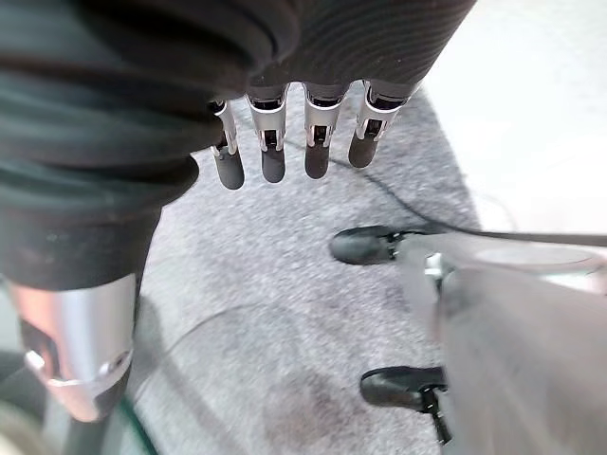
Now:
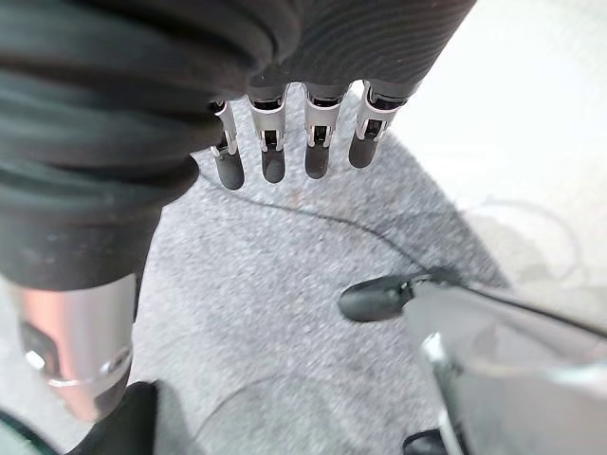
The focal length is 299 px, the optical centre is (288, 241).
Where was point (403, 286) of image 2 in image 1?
[395, 236]
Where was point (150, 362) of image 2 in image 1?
hidden
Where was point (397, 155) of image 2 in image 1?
[420, 109]
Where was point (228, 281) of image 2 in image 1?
[225, 209]
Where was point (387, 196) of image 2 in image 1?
[400, 149]
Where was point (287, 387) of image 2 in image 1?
[266, 315]
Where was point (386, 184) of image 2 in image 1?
[402, 136]
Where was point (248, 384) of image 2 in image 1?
[228, 308]
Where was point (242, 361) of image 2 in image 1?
[226, 287]
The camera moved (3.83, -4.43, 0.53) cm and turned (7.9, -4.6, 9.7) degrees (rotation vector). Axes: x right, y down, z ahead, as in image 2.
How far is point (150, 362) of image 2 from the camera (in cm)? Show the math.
In image 1: hidden, so can't triangulate
Estimated depth ≈ 66.0 cm
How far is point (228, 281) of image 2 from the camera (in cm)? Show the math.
In image 1: (225, 209)
Lens distortion: small
Without the rotation = (225, 209) rotated by (-7.9, 4.6, -9.7) degrees = (249, 259)
Parallax in y = 259 − 281 = -22 px
Pixels from centre = 259 − 241 = 18 px
Depth = (focal length × move down − pixels from centre × move ahead) / parallax = (299 × (-4.43) − 18 × 0.53) / (-22) = (-1324.57 − 9.54) / (-22) = -1334.11 / (-22) = 60.6 cm
